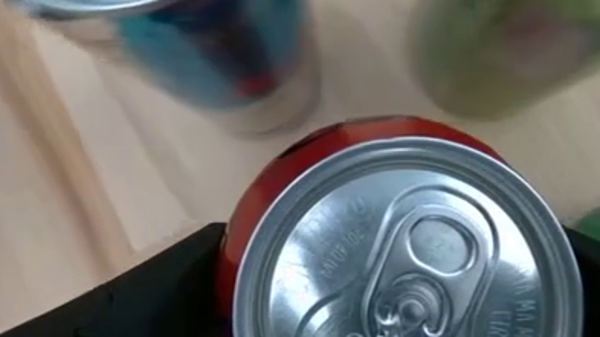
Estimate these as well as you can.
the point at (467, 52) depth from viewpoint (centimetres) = 14.5
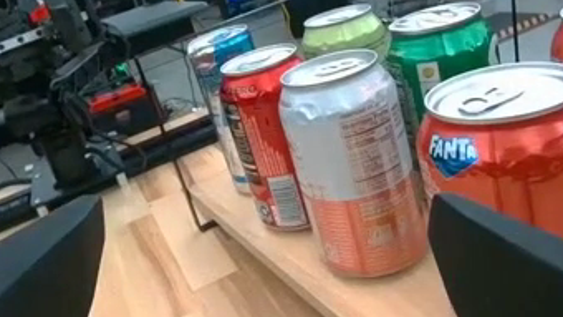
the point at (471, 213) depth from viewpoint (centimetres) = 9.8
